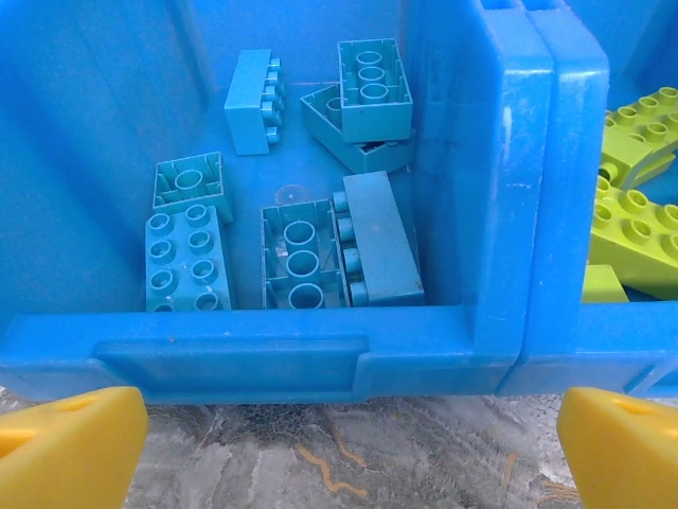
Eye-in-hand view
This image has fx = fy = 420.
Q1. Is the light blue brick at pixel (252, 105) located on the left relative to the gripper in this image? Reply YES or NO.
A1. YES

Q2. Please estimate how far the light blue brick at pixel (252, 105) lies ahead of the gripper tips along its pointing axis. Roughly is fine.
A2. Close to 0.16 meters.

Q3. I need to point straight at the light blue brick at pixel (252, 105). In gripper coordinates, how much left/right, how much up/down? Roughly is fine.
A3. The gripper should go 0.05 meters to the left and 0.05 meters up.

